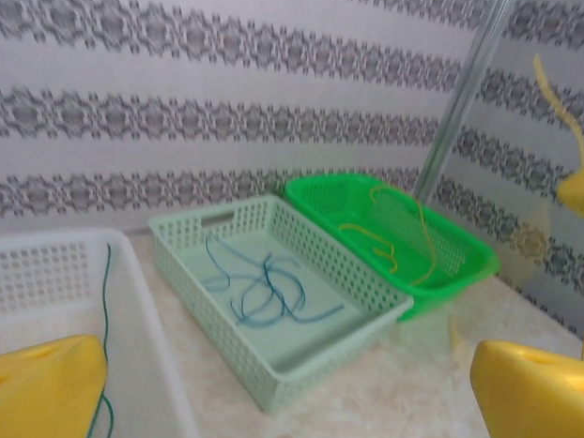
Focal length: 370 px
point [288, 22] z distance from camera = 0.628 m
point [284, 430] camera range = 0.407 m
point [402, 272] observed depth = 0.713 m
